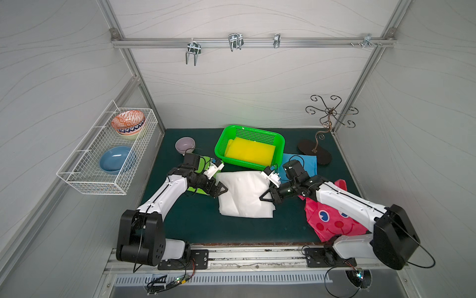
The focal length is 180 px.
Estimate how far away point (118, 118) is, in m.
0.723
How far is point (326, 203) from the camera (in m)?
0.575
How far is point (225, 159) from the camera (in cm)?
103.7
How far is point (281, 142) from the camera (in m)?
1.062
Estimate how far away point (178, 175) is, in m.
0.610
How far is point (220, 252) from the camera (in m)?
0.788
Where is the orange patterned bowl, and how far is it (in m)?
(130, 122), 0.750 m
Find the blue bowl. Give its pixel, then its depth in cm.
(112, 160), 67.1 cm
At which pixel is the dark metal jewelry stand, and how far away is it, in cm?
(317, 152), 109.7 cm
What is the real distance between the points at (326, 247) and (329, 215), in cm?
19.8
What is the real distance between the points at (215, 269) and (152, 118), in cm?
68.7
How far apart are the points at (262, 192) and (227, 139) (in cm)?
48.1
